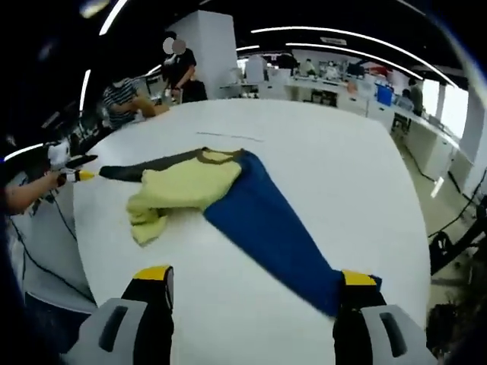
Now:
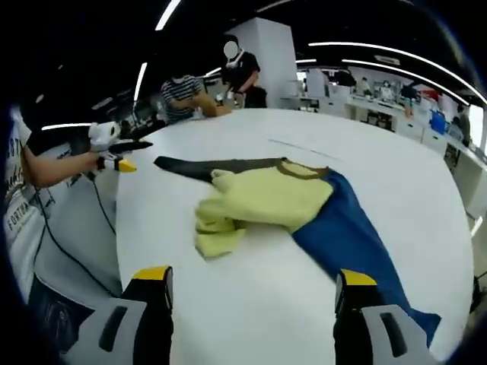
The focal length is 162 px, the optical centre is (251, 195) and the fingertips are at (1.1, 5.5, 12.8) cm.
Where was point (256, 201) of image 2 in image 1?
[170, 191]
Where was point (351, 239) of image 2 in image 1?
[258, 209]
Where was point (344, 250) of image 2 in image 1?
[251, 220]
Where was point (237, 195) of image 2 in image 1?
[152, 189]
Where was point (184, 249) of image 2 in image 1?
[125, 241]
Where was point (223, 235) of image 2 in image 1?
[150, 223]
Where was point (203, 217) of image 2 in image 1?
[132, 211]
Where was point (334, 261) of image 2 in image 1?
[241, 232]
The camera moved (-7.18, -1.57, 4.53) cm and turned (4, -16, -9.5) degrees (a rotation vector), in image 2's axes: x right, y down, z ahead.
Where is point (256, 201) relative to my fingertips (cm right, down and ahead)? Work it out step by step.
Same point in image 1: (170, 191)
Lens distortion: too large to triangulate
Depth by eye: about 24.9 cm
Right of the camera: about 0.9 cm
Down from the camera: about 1.0 cm
Offset = (right, down, depth) - fingertips = (0.9, 1.0, 24.9) - (1.1, 5.5, 12.8) = (-0.2, -4.5, 12.1) cm
Would closing now pinch that exact spot? no
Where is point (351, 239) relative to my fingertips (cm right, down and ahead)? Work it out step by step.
Same point in image 1: (258, 209)
Lens distortion: too large to triangulate
Depth by eye: about 19.9 cm
Right of the camera: about 14.8 cm
Down from the camera: about 6.5 cm
Offset = (right, down, depth) - fingertips = (14.8, 6.5, 19.9) - (1.1, 5.5, 12.8) = (13.7, 1.0, 7.1) cm
Would closing now pinch that exact spot? no
